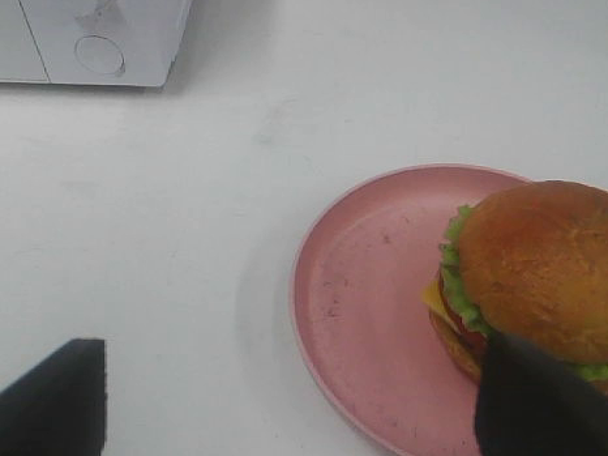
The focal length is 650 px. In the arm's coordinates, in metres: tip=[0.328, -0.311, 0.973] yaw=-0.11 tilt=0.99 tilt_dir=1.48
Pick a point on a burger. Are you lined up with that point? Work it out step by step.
Burger: pixel (559, 269)
Where the gripper would land if it went straight down: below the image
Gap right in the image ≈ 0.126 m
Gap up in the image ≈ 0.110 m
Image right, in the arm's axes = (cos(yaw), sin(yaw)) = (cos(-0.11), sin(-0.11)) = (0.994, -0.110)
Image up, in the arm's axes = (-sin(yaw), cos(yaw)) = (0.110, 0.994)
Move = gap right × image right + gap up × image up = 0.126 × (0.994, -0.110) + 0.110 × (0.110, 0.994) = (0.137, 0.095) m
Goal = tip + move = (0.328, -0.311) + (0.137, 0.095) = (0.465, -0.216) m
Length of the move = √(0.137² + 0.095²) = 0.167 m
Lined up (within 0.02 m)? 0.167 ≥ 0.02, so no
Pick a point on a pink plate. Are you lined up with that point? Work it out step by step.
Pink plate: pixel (363, 305)
Where the gripper would land if it went straight down: below the image
Gap right in the image ≈ 0.046 m
Gap up in the image ≈ 0.145 m
Image right, in the arm's axes = (cos(yaw), sin(yaw)) = (cos(-0.11), sin(-0.11)) = (0.994, -0.110)
Image up, in the arm's axes = (-sin(yaw), cos(yaw)) = (0.110, 0.994)
Move = gap right × image right + gap up × image up = 0.046 × (0.994, -0.110) + 0.145 × (0.110, 0.994) = (0.062, 0.139) m
Goal = tip + move = (0.328, -0.311) + (0.062, 0.139) = (0.390, -0.172) m
Length of the move = √(0.062² + 0.139²) = 0.152 m
Lined up (within 0.02 m)? 0.152 ≥ 0.02, so no
